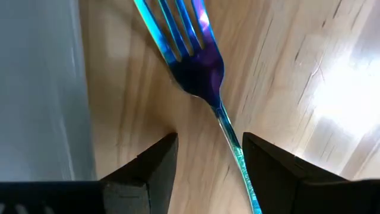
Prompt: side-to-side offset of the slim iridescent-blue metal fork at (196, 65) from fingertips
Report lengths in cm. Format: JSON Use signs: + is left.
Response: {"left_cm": 0.9}

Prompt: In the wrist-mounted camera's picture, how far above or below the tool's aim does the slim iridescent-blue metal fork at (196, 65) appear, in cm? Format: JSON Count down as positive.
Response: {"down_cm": -4.3}

